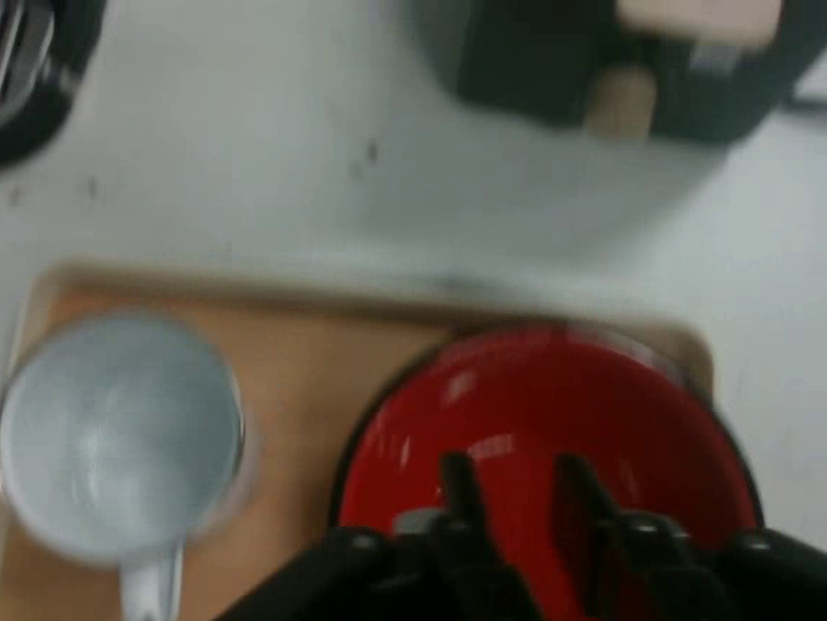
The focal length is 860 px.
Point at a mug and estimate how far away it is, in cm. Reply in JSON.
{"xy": [119, 431], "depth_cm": 34.2}
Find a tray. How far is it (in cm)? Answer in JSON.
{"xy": [312, 365], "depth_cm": 39.2}
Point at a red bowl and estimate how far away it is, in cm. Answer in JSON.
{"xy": [555, 408], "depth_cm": 35.9}
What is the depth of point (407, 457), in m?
0.35
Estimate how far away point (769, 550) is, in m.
0.13
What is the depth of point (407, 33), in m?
0.42
